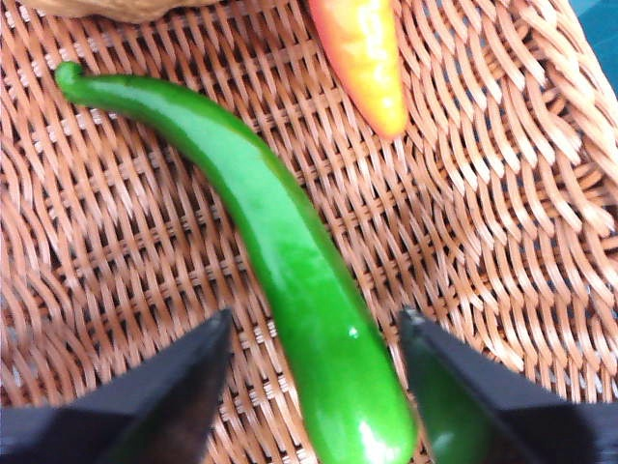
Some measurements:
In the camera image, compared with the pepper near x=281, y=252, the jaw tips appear lower.
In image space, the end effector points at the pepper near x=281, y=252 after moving up.
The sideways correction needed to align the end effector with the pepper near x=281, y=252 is 1.0 cm to the left.
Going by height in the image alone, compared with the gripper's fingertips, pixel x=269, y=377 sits lower.
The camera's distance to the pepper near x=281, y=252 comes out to 12.6 cm.
